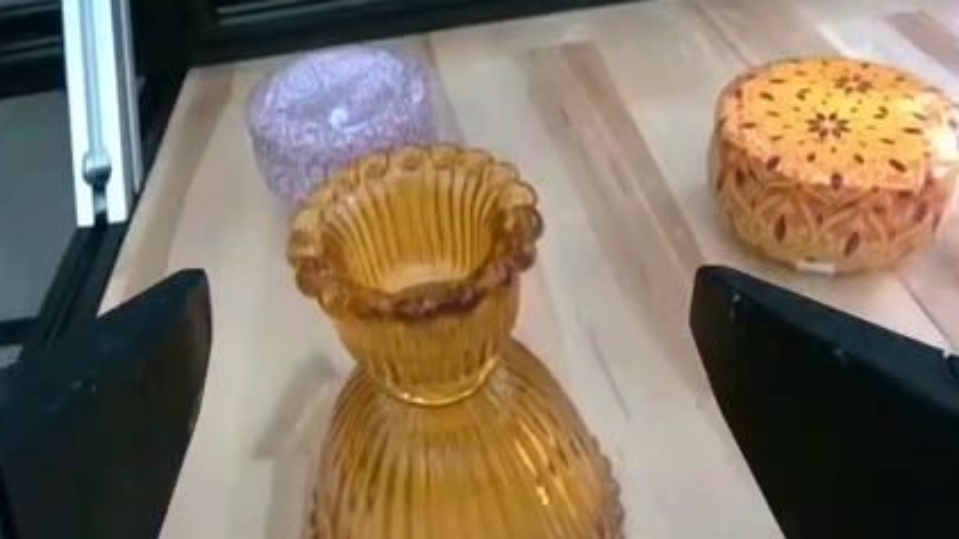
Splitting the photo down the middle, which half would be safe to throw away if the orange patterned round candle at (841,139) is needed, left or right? Left.
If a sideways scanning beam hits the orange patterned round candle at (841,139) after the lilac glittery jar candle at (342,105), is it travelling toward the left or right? Right.
